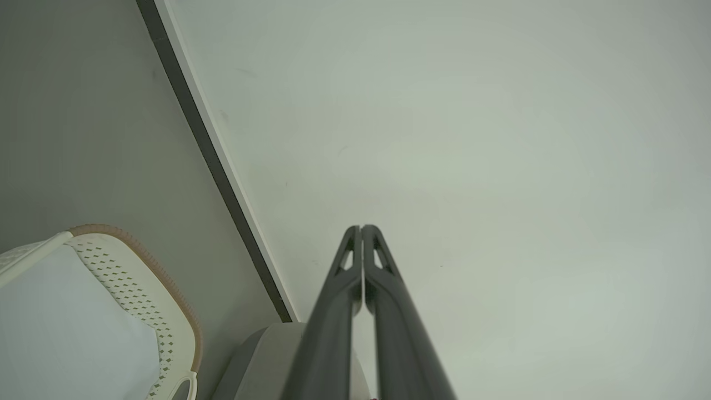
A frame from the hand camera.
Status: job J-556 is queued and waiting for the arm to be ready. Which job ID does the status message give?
J-556
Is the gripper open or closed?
It is closed.
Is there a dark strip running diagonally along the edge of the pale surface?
Yes, there is.
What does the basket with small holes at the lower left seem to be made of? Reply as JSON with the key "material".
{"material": "plastic"}
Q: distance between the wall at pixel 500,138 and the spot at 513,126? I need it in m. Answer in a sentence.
From the wall at pixel 500,138 to the spot at 513,126 it is 0.037 meters.
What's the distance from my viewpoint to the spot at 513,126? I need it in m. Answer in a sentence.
The spot at 513,126 is at a depth of 0.603 meters.
